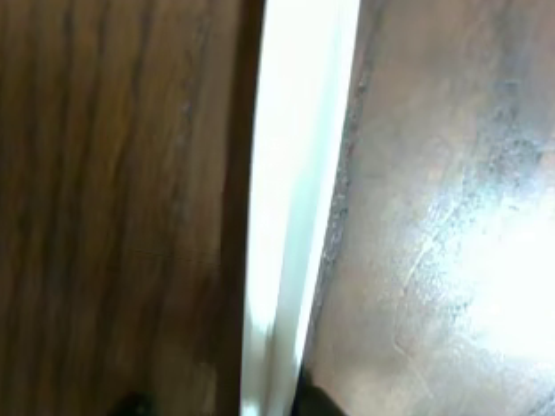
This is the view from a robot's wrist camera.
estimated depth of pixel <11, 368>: 89 mm
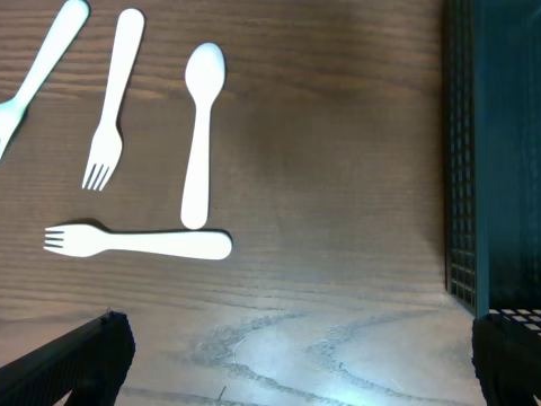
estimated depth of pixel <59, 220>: 324 mm
